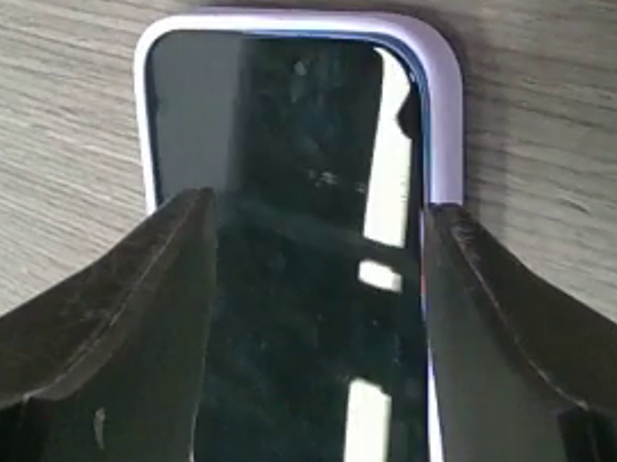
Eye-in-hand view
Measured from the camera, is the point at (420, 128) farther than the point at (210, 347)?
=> No
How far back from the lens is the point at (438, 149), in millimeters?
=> Its depth is about 164 mm.
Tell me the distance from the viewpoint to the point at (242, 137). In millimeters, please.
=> Roughly 189 mm.
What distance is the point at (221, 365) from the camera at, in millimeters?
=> Looks like 217 mm.
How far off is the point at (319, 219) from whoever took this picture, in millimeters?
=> Somewhere near 185 mm.
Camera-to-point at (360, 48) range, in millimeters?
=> 166 mm, roughly.
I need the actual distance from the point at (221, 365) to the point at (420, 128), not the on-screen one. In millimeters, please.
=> The distance is about 83 mm.
